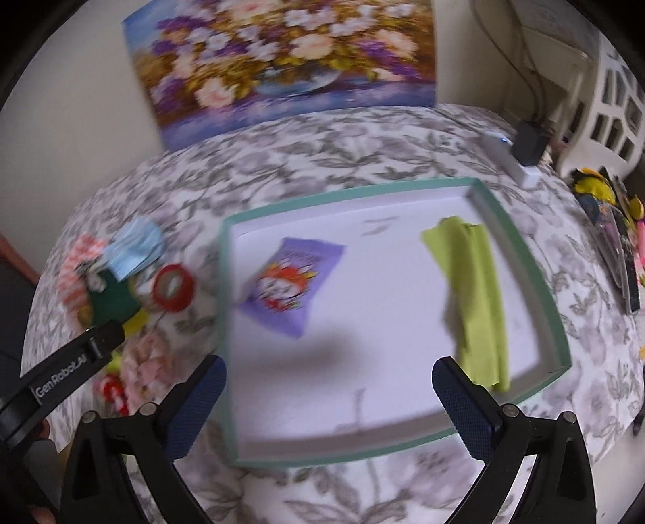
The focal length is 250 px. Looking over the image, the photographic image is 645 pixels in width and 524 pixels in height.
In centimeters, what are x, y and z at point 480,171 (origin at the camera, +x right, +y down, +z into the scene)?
(22.5, -16.5, 28.5)

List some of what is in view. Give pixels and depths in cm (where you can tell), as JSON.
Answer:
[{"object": "white power strip", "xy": [512, 161], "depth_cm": 26.2}, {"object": "lime cloth", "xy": [476, 298], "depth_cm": 17.8}, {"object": "teal-rimmed white tray", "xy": [347, 194], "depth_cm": 24.2}, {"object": "purple packet", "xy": [290, 278], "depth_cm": 19.7}, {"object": "white chair", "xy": [605, 113]}, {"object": "flower painting", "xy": [282, 61]}]

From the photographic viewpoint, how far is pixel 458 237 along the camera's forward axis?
8.47 inches

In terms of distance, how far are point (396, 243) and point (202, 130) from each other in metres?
0.466

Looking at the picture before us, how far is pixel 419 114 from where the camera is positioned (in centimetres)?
37.4

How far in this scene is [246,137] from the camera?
1.269ft

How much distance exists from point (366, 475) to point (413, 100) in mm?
592

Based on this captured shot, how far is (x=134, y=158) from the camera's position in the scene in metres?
0.452

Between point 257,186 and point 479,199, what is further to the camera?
point 257,186

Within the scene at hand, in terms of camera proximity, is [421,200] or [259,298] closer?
[259,298]

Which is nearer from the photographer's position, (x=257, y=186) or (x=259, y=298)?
(x=259, y=298)

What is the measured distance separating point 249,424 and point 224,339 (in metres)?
0.073

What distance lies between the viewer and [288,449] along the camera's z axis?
16.1 centimetres

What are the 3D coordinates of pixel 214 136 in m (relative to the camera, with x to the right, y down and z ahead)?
(-0.237, -0.310, 0.417)

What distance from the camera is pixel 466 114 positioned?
0.378 m

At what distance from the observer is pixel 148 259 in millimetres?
248

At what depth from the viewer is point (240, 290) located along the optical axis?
0.756ft

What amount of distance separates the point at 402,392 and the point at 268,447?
0.115 m
